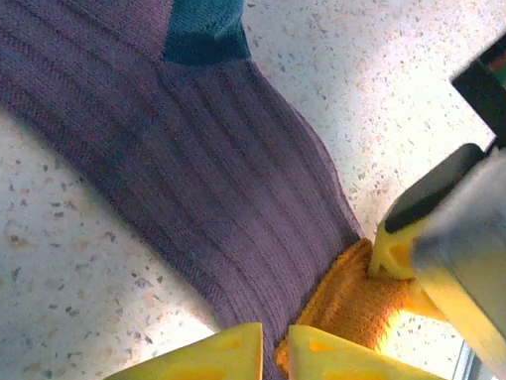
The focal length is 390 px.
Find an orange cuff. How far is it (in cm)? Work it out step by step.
Position in the image: (352, 306)
Edges: (324, 276), (393, 318)
Span in pixels = sqrt((393 - 324)**2 + (318 - 276)**2) = 81 px
True span ~ 3.2 cm
Distance = focal length * true span / span in pixels = 390 * 3.2 / 81 = 15.4 cm
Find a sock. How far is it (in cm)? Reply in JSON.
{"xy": [123, 63], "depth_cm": 13.2}
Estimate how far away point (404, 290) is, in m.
0.153
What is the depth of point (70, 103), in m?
0.120
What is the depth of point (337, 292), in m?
0.159
